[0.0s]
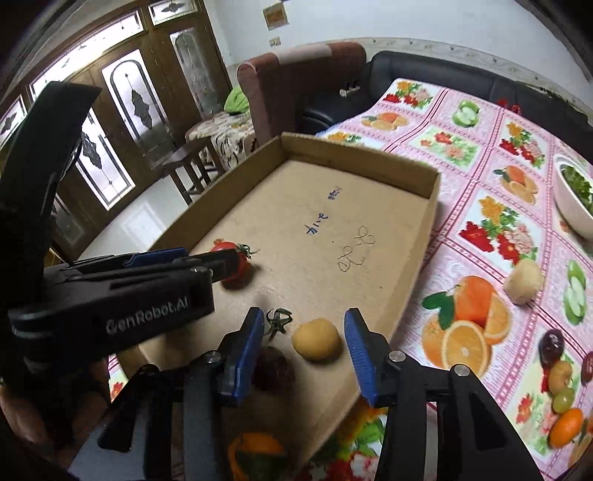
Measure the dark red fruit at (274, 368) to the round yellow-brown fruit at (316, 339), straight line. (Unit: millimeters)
It's about 31 millimeters.

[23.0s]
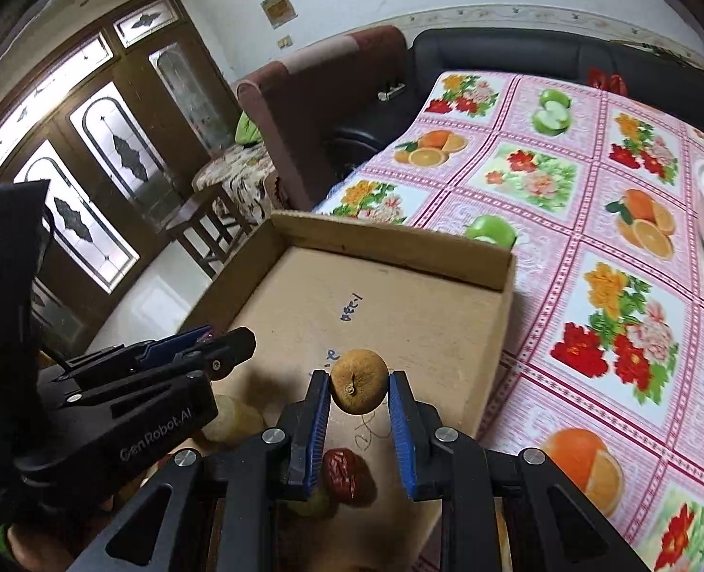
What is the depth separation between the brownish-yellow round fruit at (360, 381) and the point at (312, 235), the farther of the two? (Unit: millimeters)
Around 133 millimeters deeper.

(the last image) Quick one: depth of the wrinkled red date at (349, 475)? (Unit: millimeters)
I'd say 122 millimeters.

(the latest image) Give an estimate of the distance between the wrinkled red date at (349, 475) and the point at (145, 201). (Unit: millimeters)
Estimated: 3057 millimeters.

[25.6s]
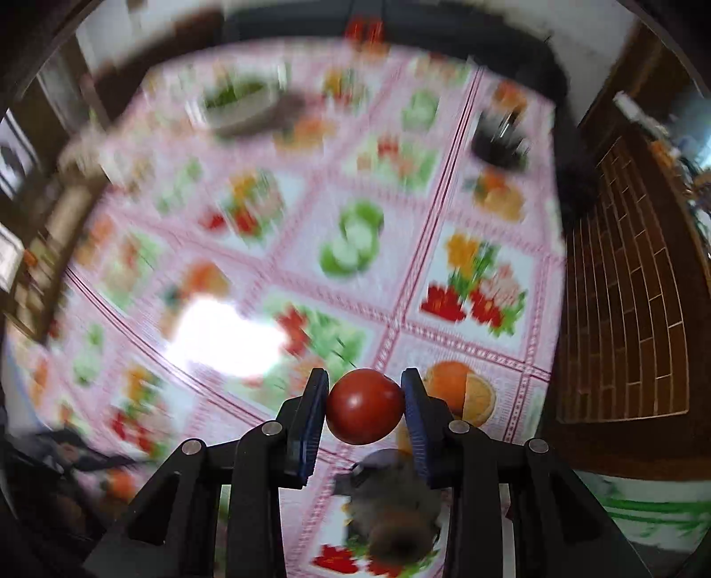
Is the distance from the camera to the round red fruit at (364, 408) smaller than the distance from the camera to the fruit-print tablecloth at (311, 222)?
Yes.

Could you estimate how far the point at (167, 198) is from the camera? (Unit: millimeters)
Depth: 271 millimeters.

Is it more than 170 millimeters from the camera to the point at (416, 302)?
Yes.

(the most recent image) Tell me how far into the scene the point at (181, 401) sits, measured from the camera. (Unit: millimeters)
It's roughly 198 millimeters from the lens.

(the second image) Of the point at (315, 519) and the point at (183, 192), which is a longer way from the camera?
The point at (183, 192) lies farther out.

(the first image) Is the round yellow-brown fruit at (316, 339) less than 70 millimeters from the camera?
No.

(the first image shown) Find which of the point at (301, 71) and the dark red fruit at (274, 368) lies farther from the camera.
The point at (301, 71) is deeper.

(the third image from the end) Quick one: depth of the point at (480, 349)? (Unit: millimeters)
Looks like 118 millimeters.

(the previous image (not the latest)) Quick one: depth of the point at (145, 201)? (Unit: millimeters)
I'd estimate 2258 millimeters.

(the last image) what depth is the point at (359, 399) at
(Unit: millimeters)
The depth is 102 millimeters.

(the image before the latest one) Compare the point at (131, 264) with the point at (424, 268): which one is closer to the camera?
The point at (424, 268) is in front.

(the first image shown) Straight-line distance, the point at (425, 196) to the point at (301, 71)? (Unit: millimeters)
About 1257 millimeters.

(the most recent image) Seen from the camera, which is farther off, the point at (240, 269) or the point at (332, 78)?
Farther: the point at (332, 78)

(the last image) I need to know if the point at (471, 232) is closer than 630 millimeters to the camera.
Yes.

